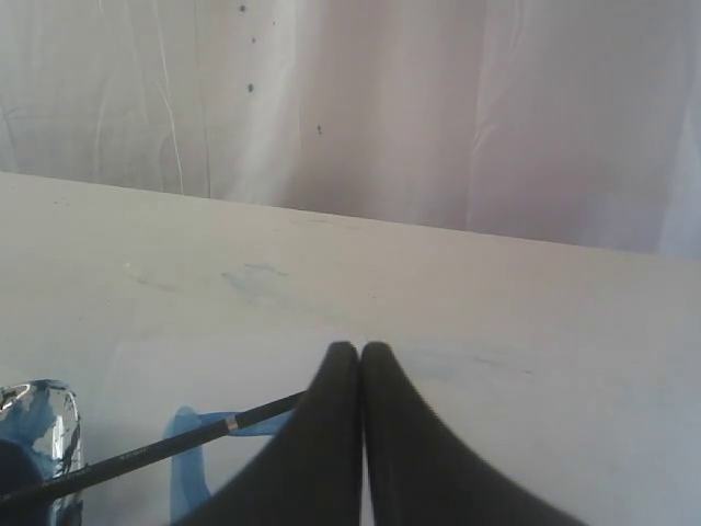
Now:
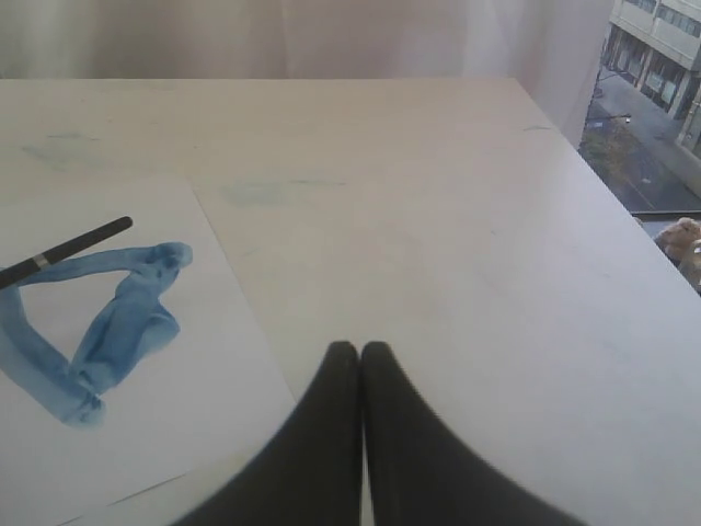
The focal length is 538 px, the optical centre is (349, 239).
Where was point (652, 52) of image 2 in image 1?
out of view
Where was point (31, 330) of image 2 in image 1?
[206, 493]
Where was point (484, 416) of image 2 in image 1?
out of view
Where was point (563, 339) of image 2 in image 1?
out of view
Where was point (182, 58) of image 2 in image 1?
[367, 196]
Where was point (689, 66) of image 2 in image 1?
out of view
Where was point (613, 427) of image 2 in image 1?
out of view
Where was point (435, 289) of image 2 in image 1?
out of view
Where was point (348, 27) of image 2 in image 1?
[537, 186]
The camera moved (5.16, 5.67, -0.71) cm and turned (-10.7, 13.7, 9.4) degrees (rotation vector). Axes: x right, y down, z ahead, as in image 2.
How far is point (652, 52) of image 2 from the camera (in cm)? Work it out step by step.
Match in image 1: out of view, so can't triangulate
Estimated depth ≈ 241.4 cm
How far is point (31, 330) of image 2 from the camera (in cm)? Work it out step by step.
Match in image 1: (206, 493)
Lens distortion: small
Corrected for the turn = (206, 493) rotated by (10.7, -13.7, -9.4) degrees = (111, 425)
Disparity in y = 425 − 330 = 95 px
Pixels from centre = 425 − 239 = 186 px
Depth = (focal length × move down − pixels from centre × move ahead) / disparity = (538 × 5.67 − 186 × (-0.71)) / 95 = (3050.46 − (-132.06)) / 95 = 3182.52 / 95 = 33.5 cm
